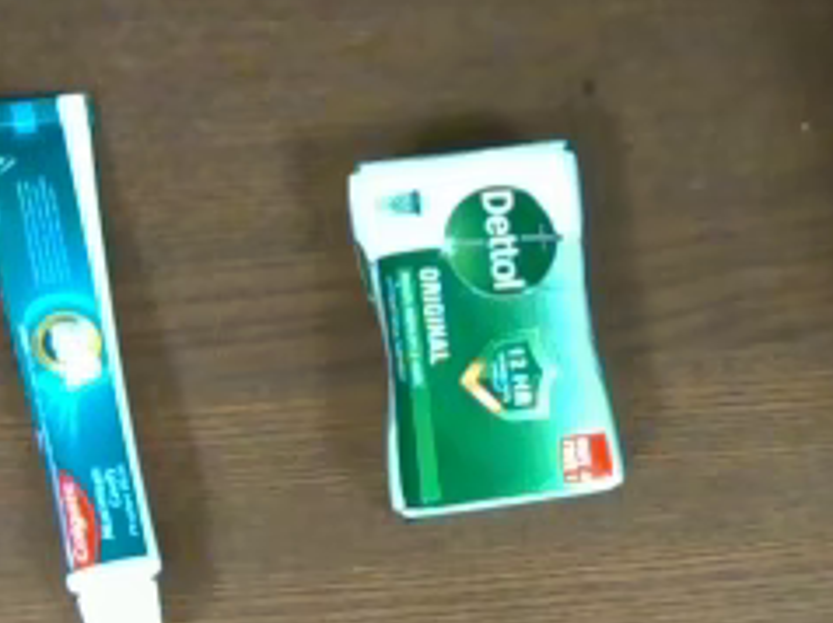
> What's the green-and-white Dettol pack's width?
~0.048 m
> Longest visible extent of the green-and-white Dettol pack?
~0.085 m
